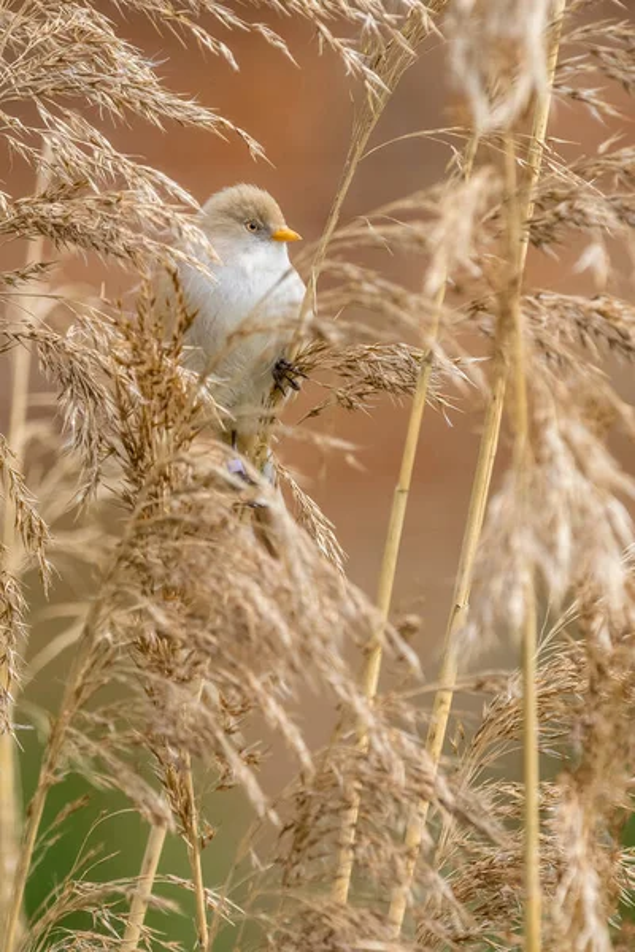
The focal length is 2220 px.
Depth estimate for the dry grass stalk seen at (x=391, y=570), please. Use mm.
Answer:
Approximately 630 mm.
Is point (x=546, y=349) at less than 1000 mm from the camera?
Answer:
Yes.
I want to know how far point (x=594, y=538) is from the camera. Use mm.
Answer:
Approximately 519 mm.
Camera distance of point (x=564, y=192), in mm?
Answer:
Approximately 554 mm.
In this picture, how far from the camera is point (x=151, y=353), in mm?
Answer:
Approximately 588 mm.
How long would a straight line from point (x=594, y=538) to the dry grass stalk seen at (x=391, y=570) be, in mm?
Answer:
Approximately 120 mm.
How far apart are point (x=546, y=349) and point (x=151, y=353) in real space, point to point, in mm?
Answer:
Approximately 112 mm.
